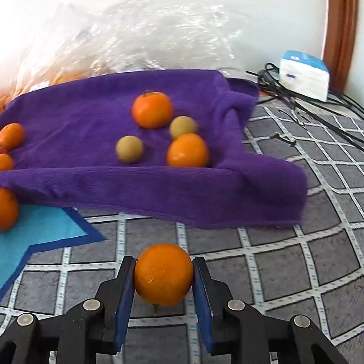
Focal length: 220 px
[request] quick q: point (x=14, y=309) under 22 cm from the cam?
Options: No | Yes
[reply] Yes
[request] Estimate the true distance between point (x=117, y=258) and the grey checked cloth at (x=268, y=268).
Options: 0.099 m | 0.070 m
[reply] 0.099 m
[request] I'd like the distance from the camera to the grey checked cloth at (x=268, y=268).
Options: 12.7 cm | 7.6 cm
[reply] 12.7 cm
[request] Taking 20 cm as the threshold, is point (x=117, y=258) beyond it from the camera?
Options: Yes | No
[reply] No
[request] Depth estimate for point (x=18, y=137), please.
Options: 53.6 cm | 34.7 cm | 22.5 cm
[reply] 22.5 cm
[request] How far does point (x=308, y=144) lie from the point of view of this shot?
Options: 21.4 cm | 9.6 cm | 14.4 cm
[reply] 21.4 cm
